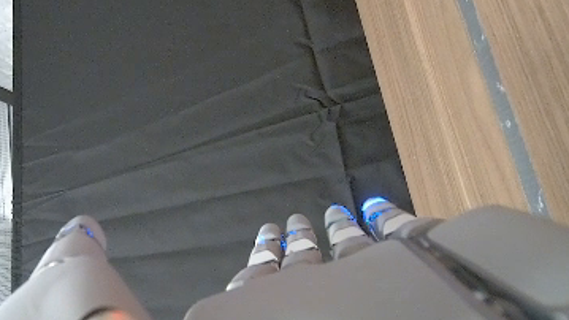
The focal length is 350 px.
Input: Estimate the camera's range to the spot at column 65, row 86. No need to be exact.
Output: 79 centimetres
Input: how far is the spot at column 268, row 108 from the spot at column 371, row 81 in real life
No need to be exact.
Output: 18 centimetres
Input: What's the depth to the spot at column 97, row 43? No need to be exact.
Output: 80 centimetres
